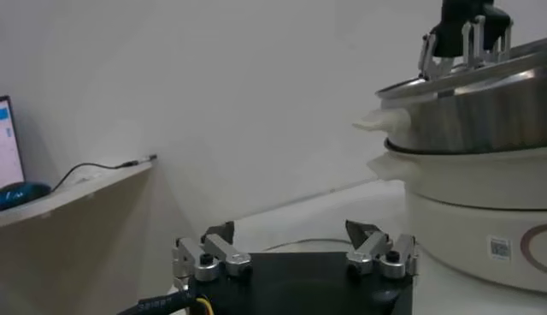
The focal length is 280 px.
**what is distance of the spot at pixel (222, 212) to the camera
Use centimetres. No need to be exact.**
74 centimetres

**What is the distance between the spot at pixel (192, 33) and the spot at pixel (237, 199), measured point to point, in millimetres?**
413 millimetres

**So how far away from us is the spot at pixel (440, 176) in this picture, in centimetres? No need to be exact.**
29 centimetres

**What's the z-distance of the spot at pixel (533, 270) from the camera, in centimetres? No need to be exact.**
25 centimetres

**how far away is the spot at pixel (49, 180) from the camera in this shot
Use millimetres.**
743 millimetres

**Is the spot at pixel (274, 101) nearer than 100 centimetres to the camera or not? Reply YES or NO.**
YES

